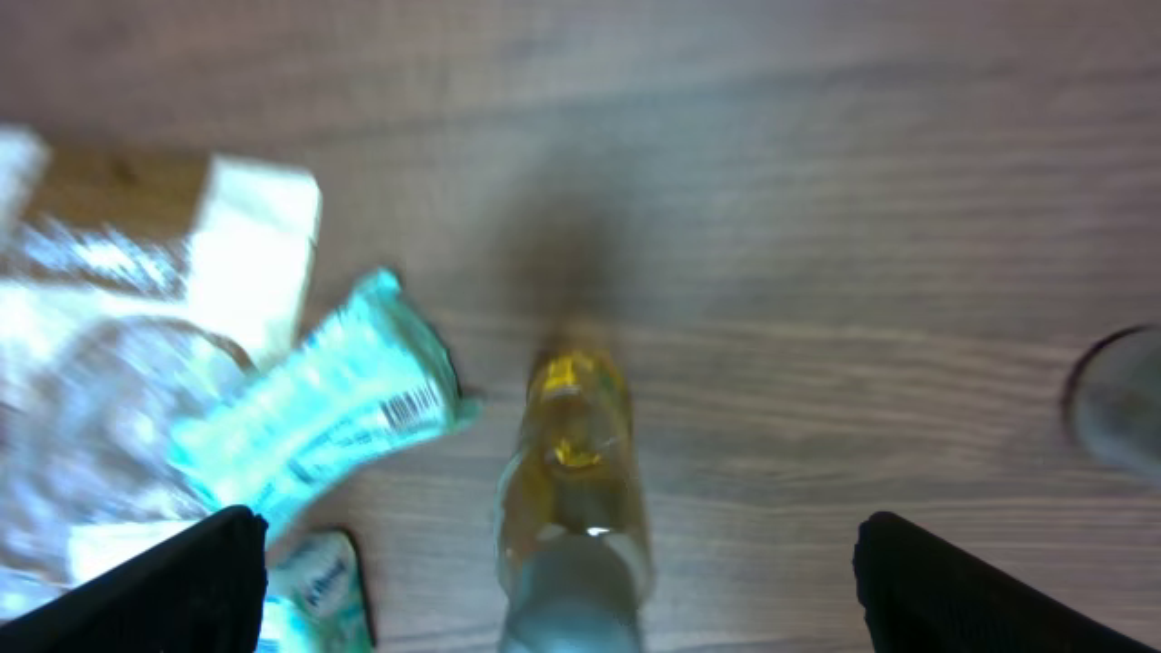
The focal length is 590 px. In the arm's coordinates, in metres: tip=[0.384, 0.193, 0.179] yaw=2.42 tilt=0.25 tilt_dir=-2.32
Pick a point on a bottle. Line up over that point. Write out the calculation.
Bottle: at (575, 490)
Spot straight below the gripper: (574, 329)
Error right in the picture ≈ 0.000 m
Error up in the picture ≈ -0.021 m
Picture right, in the arm's axes = (cos(yaw), sin(yaw)) = (cos(2.42), sin(2.42)) = (-0.751, 0.661)
Picture up, in the arm's axes = (-sin(yaw), cos(yaw)) = (-0.661, -0.751)
Move = error right * picture right + error up * picture up = 0.000 * (-0.751, 0.661) + (-0.021) * (-0.661, -0.751) = (0.014, 0.016) m
Goal = tip + move = (0.384, 0.193) + (0.014, 0.016) = (0.398, 0.209) m
Distance to move = sqrt(0.014^2 + 0.016^2) = 0.021 m
Already lined up (within 0.02 m)? 0.021 >= 0.02, so no
